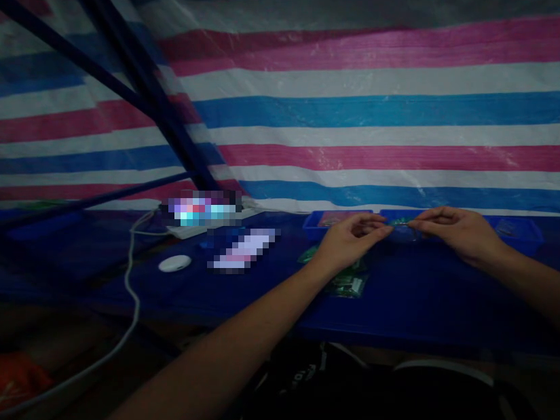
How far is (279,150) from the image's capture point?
1.984 feet

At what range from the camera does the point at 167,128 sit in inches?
27.21

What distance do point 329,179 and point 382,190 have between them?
14.6 centimetres

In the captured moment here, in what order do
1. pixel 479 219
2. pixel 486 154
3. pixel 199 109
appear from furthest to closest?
pixel 199 109 > pixel 486 154 > pixel 479 219

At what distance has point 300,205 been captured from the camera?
2.286 feet

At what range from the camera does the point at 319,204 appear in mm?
664

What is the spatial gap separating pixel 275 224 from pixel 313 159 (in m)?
0.305

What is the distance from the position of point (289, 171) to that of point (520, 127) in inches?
22.04

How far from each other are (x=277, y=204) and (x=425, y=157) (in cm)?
45.2

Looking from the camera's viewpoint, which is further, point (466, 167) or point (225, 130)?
point (225, 130)

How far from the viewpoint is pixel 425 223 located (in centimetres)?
27.4

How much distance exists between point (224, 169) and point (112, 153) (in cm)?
35.5

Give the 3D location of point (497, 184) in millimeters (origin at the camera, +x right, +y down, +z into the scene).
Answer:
(507, -88, 402)

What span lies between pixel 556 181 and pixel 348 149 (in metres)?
0.500

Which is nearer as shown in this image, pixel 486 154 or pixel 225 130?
pixel 486 154

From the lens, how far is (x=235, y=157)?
2.292 feet

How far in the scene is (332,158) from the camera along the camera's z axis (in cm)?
55.1

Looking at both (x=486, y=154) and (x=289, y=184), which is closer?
(x=486, y=154)

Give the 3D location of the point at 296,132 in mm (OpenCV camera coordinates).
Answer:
(42, -242, 554)

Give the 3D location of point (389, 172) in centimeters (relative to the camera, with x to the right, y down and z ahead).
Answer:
(26.4, -12.9, 50.9)

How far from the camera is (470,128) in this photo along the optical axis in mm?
389

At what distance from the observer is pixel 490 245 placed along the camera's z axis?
204 millimetres

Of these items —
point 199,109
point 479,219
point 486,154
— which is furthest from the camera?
point 199,109
